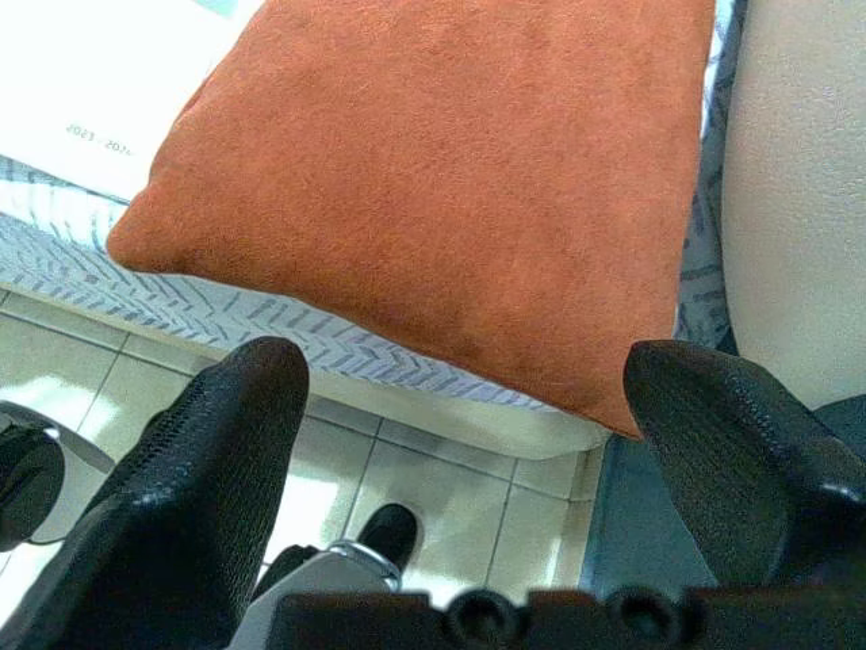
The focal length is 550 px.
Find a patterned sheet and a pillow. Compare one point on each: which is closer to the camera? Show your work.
Patterned sheet: pixel (56, 224), depth ≈ 33.8 cm
Pillow: pixel (458, 175), depth ≈ 19.6 cm
Comparison: 19.6 < 33.8
Answer: pillow
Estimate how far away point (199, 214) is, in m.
0.205
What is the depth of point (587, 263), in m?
0.204
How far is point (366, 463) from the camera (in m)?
0.680
